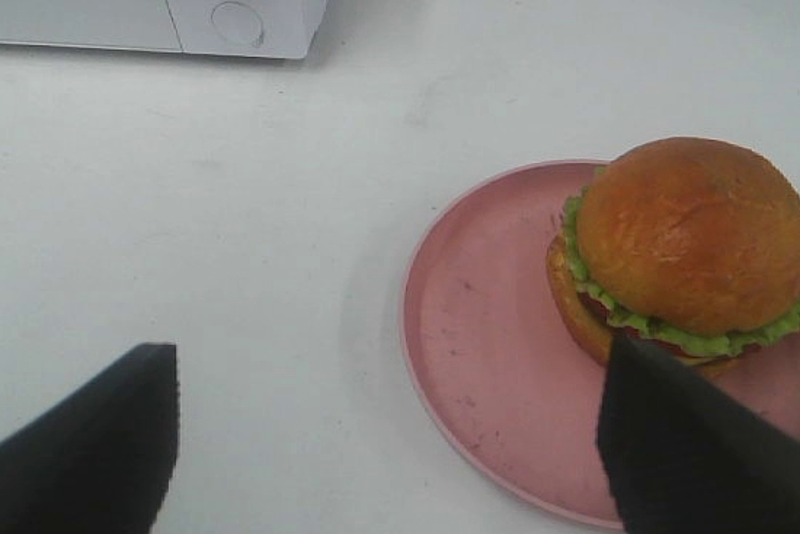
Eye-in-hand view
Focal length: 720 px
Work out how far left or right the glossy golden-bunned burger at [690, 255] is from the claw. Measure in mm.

right: 134 mm

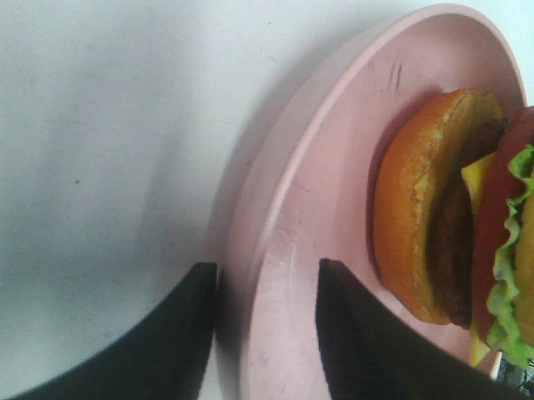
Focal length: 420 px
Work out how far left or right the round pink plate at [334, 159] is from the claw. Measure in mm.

right: 26 mm

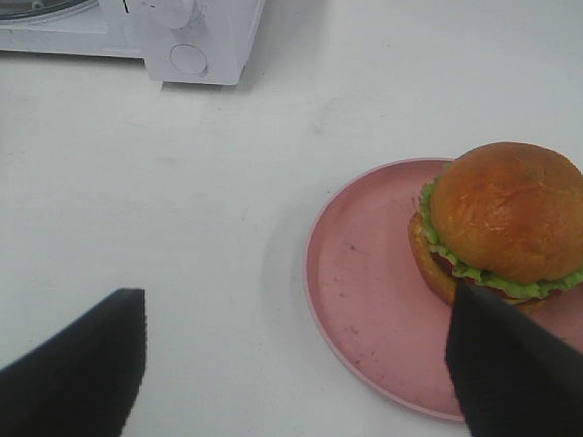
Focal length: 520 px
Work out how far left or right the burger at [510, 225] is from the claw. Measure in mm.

right: 133 mm

